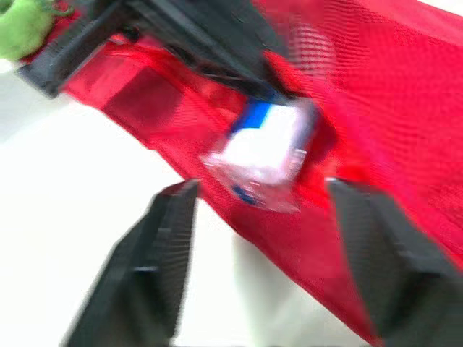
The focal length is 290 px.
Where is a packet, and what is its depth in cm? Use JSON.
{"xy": [264, 148], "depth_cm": 11.4}
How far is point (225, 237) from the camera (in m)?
0.132
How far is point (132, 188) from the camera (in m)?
0.150
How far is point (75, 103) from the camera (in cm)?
18.1
